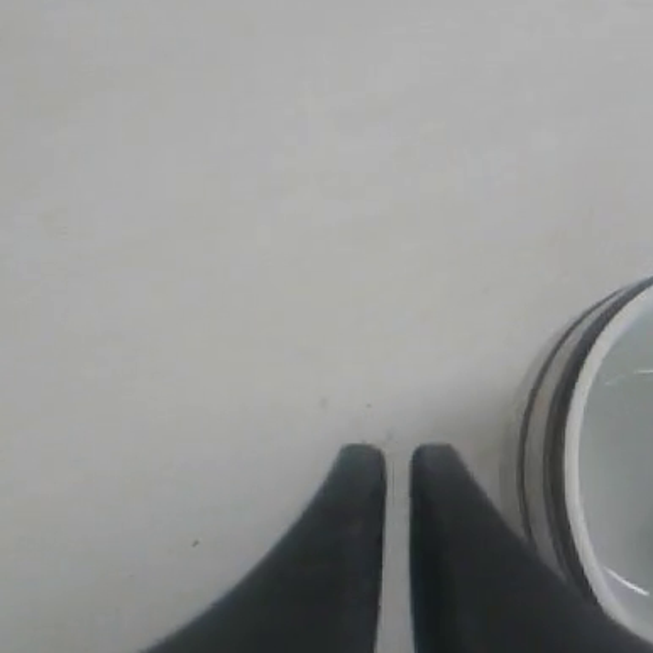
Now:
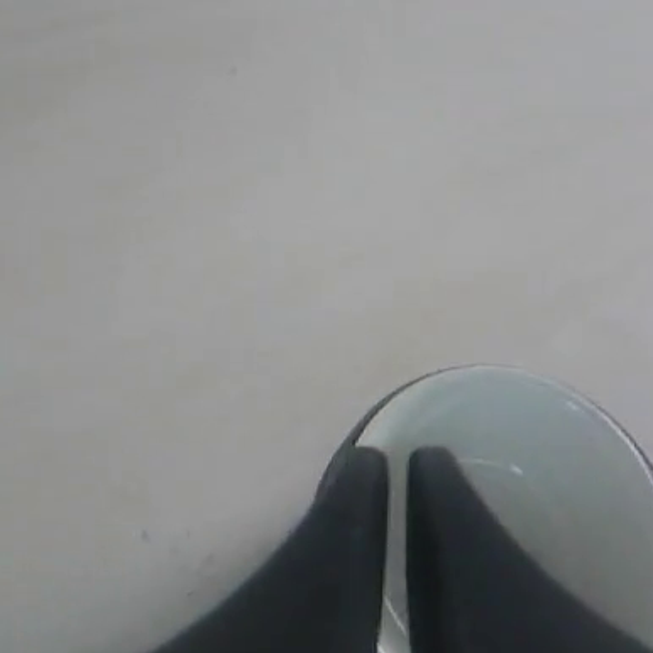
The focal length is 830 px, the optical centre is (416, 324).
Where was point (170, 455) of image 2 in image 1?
[350, 308]
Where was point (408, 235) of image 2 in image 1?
[640, 56]
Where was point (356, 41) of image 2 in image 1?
out of view
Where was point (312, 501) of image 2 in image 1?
[503, 381]
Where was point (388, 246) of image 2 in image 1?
[614, 67]
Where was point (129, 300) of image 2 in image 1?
[308, 108]
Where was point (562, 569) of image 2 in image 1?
out of view
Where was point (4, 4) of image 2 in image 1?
out of view
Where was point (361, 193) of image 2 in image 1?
out of view
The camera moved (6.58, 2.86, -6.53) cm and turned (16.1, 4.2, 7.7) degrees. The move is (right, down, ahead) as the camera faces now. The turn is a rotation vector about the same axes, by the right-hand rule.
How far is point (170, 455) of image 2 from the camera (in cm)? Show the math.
Same point in image 1: (350, 308)
Lens distortion: small
Corrected for the turn = (350, 308) rotated by (-16.1, -4.2, -7.7) degrees = (299, 560)
Parallax in x = 299 - 170 = 129 px
Pixels from centre = 299 - 416 = -117 px
Depth = (focal length · move right - pixels from centre · move ahead) / parallax = (830 · 6.58 - (-117) · (-6.53)) / 129 = (5461.4 - 764.01) / 129 = 4697.39 / 129 = 36.4 cm
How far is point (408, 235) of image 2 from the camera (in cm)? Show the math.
Same point in image 1: (640, 56)
Lens distortion: small
Corrected for the turn = (640, 56) rotated by (-16.1, -4.2, -7.7) degrees = (546, 278)
Parallax in x = 546 - 408 = 138 px
Pixels from centre = 546 - 416 = 130 px
Depth = (focal length · move right - pixels from centre · move ahead) / parallax = (830 · 6.58 - 130 · (-6.53)) / 138 = (5461.4 - (-848.9)) / 138 = 6310.3 / 138 = 45.7 cm
